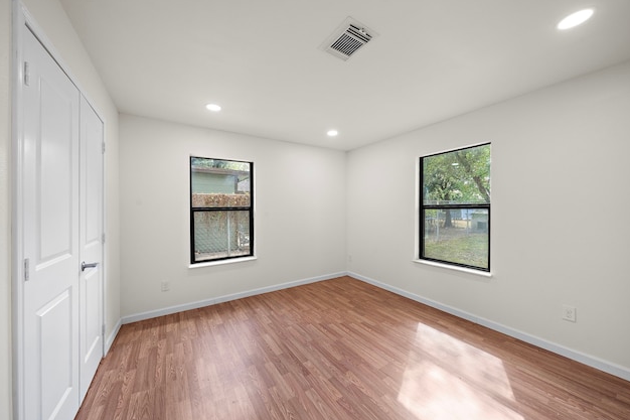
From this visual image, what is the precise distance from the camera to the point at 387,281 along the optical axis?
156 inches

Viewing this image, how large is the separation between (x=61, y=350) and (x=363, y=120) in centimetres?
341

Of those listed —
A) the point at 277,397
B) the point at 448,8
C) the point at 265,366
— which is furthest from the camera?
the point at 265,366

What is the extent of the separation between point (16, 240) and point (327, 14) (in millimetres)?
1907

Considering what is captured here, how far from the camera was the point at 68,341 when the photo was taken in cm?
146

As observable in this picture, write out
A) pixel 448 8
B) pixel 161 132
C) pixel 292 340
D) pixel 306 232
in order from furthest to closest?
pixel 306 232, pixel 161 132, pixel 292 340, pixel 448 8

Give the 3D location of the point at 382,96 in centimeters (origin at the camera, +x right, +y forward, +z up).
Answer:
(71, 250, 119)

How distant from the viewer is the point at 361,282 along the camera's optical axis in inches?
173

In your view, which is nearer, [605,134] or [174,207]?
[605,134]

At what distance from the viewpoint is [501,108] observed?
262cm

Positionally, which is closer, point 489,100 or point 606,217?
point 606,217

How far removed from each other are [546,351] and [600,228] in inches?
48.3

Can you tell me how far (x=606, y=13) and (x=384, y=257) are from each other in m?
3.29

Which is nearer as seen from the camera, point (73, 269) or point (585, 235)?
point (73, 269)

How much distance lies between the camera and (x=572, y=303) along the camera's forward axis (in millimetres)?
2209

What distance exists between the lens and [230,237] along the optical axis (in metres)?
3.65

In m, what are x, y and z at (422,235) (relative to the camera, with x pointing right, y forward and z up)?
(1.59, 3.59, -0.37)

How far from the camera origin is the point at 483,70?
2041mm

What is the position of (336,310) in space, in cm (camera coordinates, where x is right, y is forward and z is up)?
(28, 318, -132)

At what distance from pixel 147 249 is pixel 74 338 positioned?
5.13 ft

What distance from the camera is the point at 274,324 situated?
9.18 ft

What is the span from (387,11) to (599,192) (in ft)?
7.62

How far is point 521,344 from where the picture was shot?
94.8 inches
